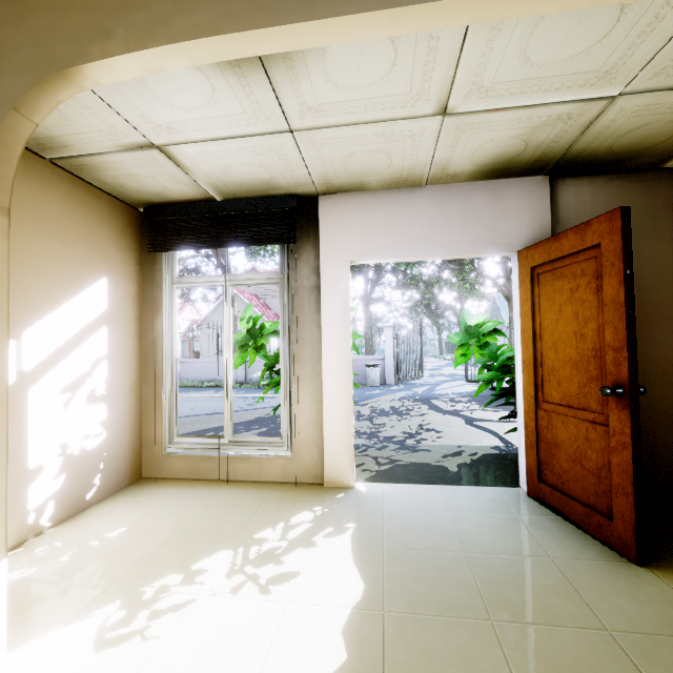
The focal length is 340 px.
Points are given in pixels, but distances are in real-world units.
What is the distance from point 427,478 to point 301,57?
11.1 ft

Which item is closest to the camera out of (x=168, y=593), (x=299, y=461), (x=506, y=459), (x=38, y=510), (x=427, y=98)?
(x=168, y=593)

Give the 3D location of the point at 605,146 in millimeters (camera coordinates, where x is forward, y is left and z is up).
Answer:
(2533, -2023, 1429)

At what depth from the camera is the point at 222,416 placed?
8211 millimetres

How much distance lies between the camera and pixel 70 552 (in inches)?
86.2

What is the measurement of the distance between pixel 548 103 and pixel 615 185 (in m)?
1.40

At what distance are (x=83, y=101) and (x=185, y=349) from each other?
190 feet

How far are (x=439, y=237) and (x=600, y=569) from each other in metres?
2.57

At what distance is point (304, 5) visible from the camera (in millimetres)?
1131

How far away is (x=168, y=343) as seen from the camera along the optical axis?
343 cm

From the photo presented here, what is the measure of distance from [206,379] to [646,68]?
16028 mm

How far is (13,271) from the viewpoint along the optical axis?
228 cm

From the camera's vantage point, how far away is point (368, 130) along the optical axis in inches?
90.1

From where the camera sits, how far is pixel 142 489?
3164mm

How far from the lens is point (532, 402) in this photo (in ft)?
9.12

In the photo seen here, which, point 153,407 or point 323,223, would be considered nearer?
point 323,223

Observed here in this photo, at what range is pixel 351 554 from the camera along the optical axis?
6.91 feet

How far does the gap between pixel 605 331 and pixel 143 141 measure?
3331 mm

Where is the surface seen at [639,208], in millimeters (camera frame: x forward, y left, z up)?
(2879, -2596, 1093)

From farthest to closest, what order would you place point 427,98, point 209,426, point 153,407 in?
point 209,426 → point 153,407 → point 427,98

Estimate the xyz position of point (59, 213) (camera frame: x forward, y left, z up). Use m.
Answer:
(2.62, 2.16, 0.95)

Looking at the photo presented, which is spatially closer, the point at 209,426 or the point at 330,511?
the point at 330,511

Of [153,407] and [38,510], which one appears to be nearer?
[38,510]
